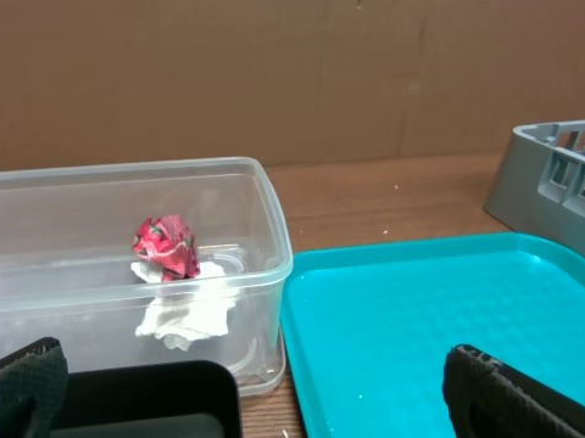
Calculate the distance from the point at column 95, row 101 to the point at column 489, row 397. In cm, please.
Just about 56.6cm.
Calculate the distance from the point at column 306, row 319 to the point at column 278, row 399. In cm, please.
Just about 7.9cm.
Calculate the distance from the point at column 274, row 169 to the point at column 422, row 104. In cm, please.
Just about 24.8cm.
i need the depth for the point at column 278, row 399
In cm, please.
The camera is 27.1cm from the point at column 278, row 399.
